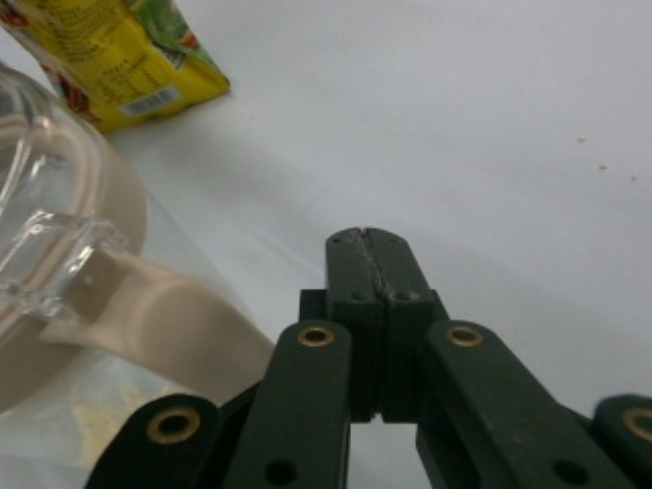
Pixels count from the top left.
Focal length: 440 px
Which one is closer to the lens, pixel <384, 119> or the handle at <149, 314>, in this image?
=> The handle at <149, 314>.
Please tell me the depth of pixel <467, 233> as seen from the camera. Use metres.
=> 0.170 m.
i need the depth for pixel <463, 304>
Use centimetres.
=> 15.6 cm.
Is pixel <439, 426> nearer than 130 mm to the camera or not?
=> Yes.
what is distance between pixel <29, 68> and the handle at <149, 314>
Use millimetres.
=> 355 mm.
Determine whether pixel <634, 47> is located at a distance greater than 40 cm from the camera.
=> No.
